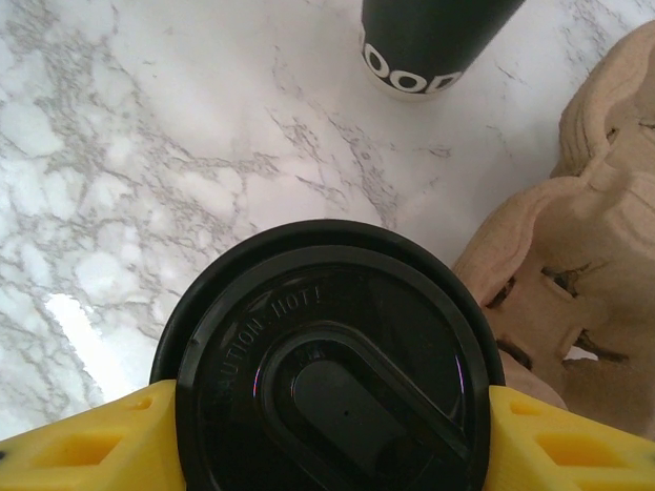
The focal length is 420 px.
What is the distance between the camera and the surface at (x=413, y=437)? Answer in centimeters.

8.4 cm

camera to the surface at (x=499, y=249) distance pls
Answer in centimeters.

16.6 cm

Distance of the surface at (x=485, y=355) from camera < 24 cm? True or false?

true

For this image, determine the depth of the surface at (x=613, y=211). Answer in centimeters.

17.6 cm

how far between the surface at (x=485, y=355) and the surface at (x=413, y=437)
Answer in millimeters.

26 mm

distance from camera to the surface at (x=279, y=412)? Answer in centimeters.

8.6 cm

